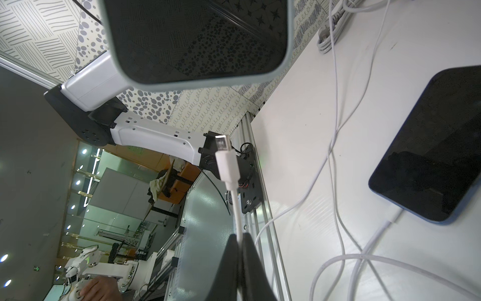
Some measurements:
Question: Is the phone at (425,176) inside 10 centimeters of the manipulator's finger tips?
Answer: No.

